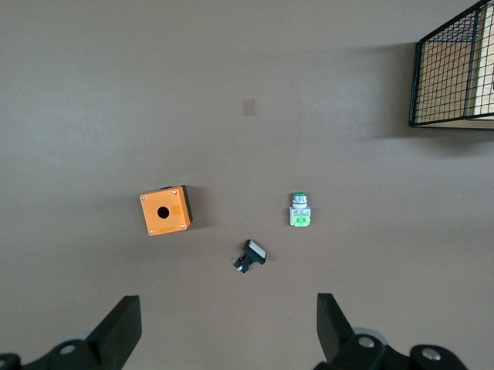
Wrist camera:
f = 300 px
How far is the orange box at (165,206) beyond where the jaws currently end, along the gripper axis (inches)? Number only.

14.7

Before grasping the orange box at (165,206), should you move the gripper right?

no

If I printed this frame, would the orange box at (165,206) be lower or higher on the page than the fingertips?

higher

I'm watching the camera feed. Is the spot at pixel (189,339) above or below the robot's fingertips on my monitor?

below

